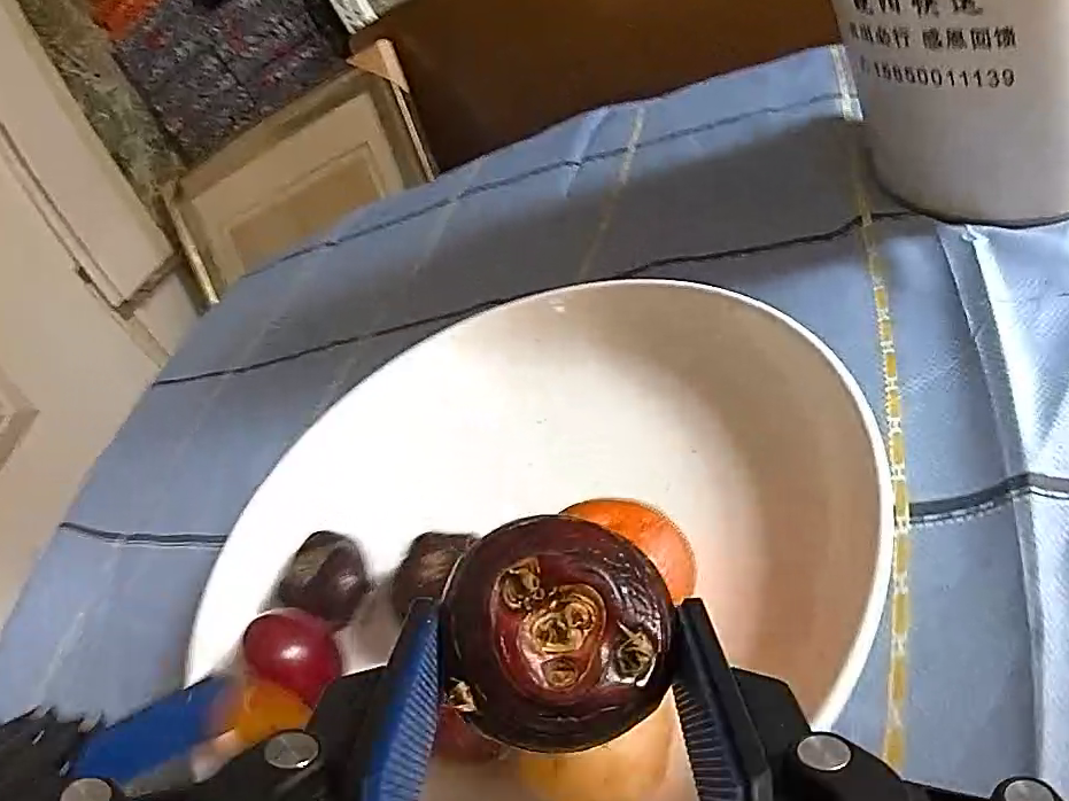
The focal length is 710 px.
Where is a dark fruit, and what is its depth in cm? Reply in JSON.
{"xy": [552, 613], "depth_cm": 11.3}
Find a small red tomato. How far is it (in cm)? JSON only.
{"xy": [291, 650], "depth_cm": 21.6}
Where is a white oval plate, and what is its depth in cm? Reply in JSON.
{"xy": [692, 401], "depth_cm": 26.6}
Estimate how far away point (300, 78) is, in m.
1.22
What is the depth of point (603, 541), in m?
0.12
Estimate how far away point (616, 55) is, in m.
1.00
